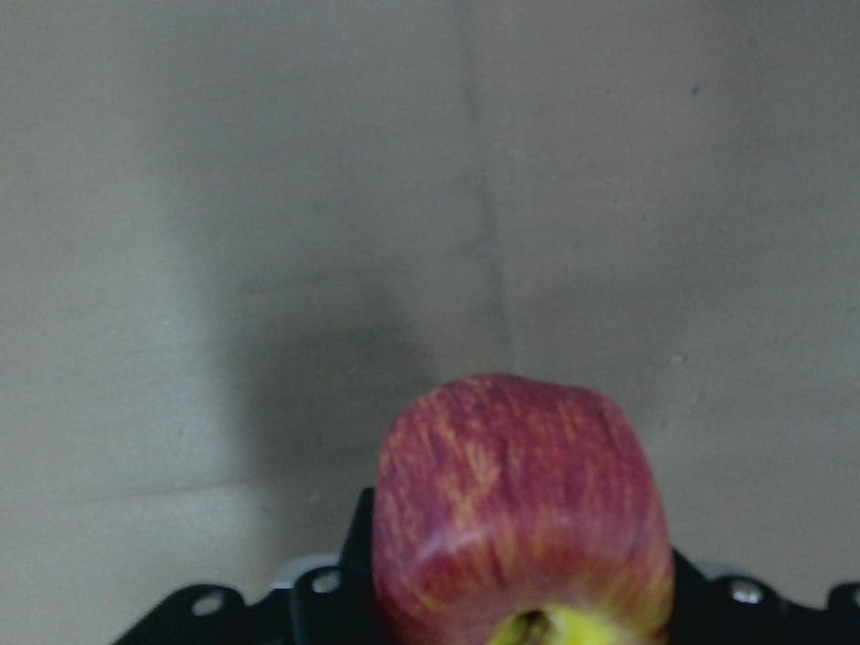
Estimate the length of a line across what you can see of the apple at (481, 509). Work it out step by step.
Physical size ≈ 5.3 cm
Edges: (374, 509), (663, 509)
Size in pixels = 663 − 374 = 289 px
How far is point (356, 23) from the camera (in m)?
0.17
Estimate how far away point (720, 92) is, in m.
0.16
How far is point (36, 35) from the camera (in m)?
0.17
